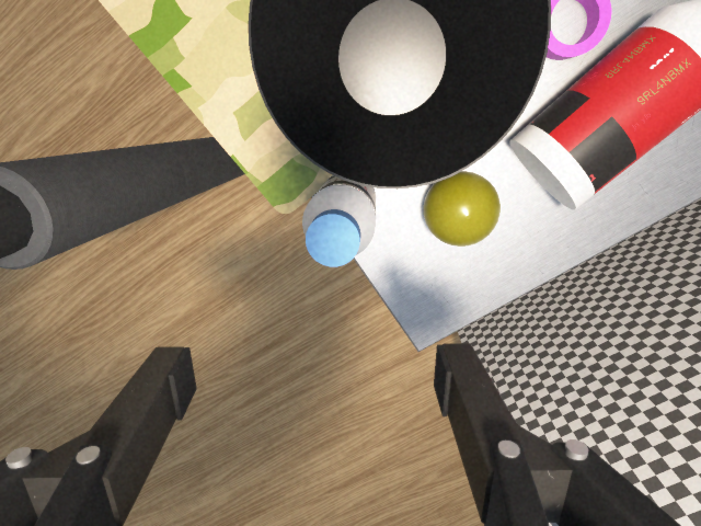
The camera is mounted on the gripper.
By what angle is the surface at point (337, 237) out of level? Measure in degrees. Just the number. 0
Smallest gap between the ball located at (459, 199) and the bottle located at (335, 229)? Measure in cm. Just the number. 3.6
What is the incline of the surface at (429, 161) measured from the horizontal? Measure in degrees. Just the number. 65
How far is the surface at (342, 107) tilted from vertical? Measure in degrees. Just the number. 26
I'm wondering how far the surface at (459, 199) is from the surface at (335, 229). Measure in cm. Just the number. 11.1
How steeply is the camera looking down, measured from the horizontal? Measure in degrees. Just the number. 71
